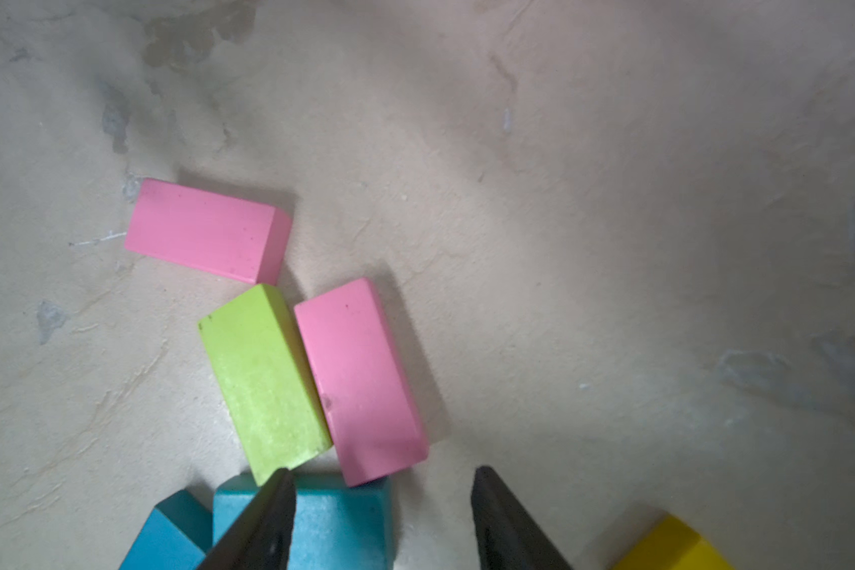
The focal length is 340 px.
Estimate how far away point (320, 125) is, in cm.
14.5
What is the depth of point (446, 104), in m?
0.136
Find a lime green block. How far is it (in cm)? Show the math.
Position in the image: (249, 332)
Edge pixels: (236, 298), (298, 464)
Apparent size = sqrt((298 - 236)^2 + (464 - 298)^2) = 177 px
True size ≈ 6.0 cm
Depth = focal length * true size / apparent size = 340 * 6.0 / 177 = 11.5 cm
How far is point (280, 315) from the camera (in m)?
0.126
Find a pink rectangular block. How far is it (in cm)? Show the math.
Position in the image: (377, 430)
Edge pixels: (319, 395), (401, 367)
Apparent size = sqrt((401 - 319)^2 + (395 - 367)^2) = 87 px
True size ≈ 3.0 cm
Depth = focal length * true size / apparent size = 340 * 3.0 / 87 = 11.7 cm
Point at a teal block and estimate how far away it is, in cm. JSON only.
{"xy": [343, 548], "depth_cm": 11.2}
